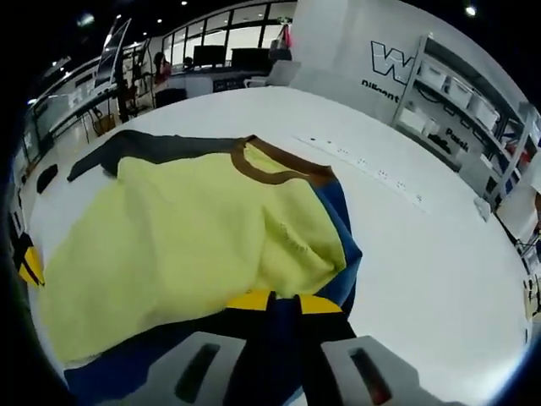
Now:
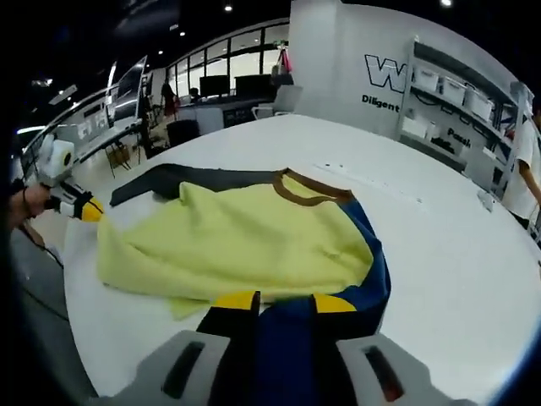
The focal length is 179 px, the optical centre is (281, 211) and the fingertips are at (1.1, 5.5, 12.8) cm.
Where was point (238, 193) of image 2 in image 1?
[186, 165]
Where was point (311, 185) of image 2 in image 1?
[280, 157]
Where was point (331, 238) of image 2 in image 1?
[297, 226]
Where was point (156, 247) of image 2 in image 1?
[95, 231]
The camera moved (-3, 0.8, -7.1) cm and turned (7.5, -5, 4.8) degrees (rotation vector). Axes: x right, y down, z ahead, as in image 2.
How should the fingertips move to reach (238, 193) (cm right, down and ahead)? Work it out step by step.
In image 1: (186, 165)
Lens distortion: too large to triangulate
Depth by eye: about 28.9 cm
Right of the camera: about -7.0 cm
Down from the camera: about -3.1 cm
From the fingertips = (right, down, depth) - fingertips = (-7.0, -3.1, 28.9) - (1.1, 5.5, 12.8) = (-8.1, -8.6, 16.1) cm
Between the fingers? no
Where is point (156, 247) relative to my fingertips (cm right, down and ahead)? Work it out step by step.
In image 1: (95, 231)
Lens distortion: too large to triangulate
Depth by eye: about 19.3 cm
Right of the camera: about -16.6 cm
Down from the camera: about 4.7 cm
From the fingertips = (right, down, depth) - fingertips = (-16.6, 4.7, 19.3) - (1.1, 5.5, 12.8) = (-17.7, -0.8, 6.5) cm
Between the fingers? no
